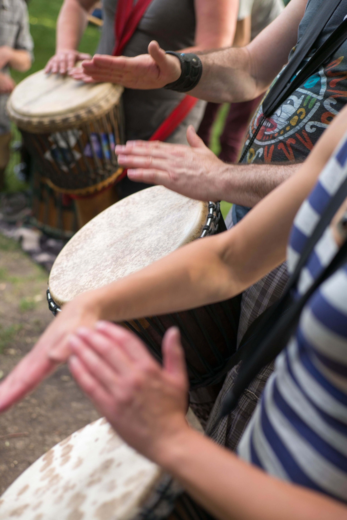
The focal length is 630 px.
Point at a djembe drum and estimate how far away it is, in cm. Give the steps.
Location: (141, 248)
Opposite edges: (98, 216), (228, 358)
Size in pixels = sqrt((228 - 98)**2 + (358 - 216)**2) = 193 px
Actual size ~ 29.6 cm
Depth = focal length * actual size / size in pixels = 630 * 29.6 / 193 = 96.6 cm
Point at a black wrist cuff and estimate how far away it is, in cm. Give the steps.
Location: (186, 72)
Opposite edges: (182, 91), (191, 52)
Size in pixels = sqrt((191 - 182)**2 + (91 - 52)**2) = 40 px
Actual size ~ 7.2 cm
Depth = focal length * actual size / size in pixels = 630 * 7.2 / 40 = 113.4 cm
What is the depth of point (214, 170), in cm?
93.1
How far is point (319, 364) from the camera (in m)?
0.61
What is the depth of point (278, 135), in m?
0.98
